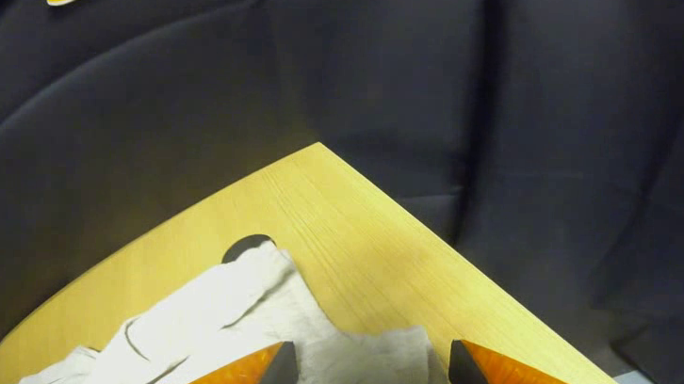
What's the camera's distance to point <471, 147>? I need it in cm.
around 40.3 centimeters
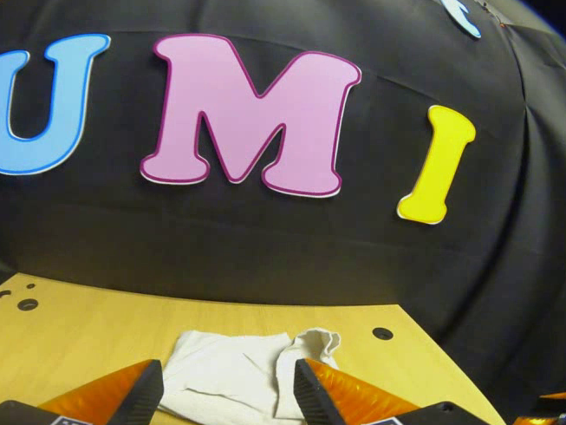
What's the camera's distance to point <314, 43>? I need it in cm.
around 39.3 centimeters
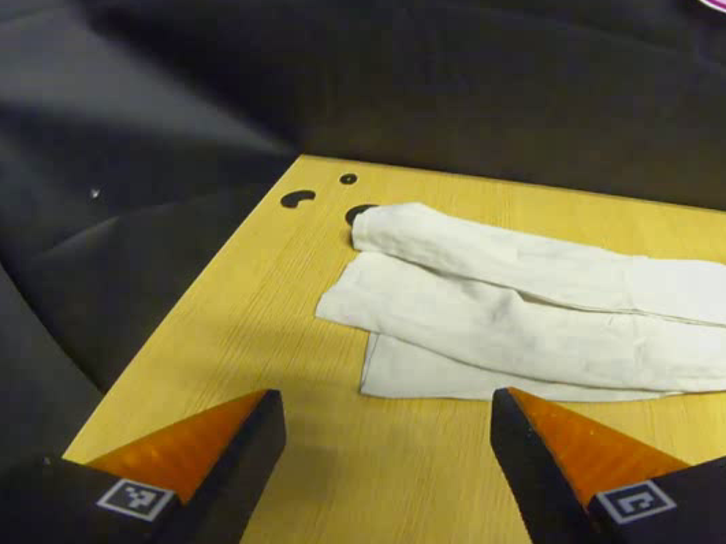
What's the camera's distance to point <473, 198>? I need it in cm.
around 54.6 centimeters
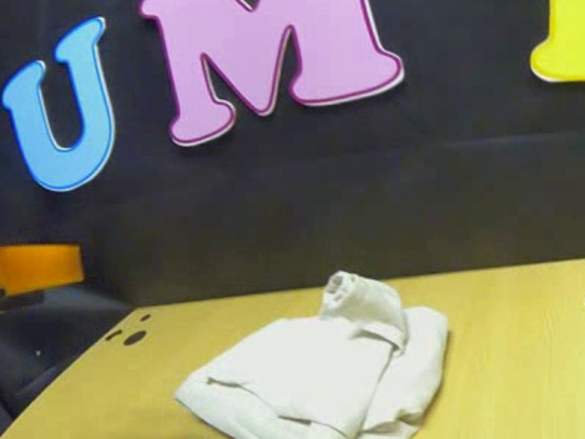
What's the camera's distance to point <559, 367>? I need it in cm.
around 40.4 centimeters
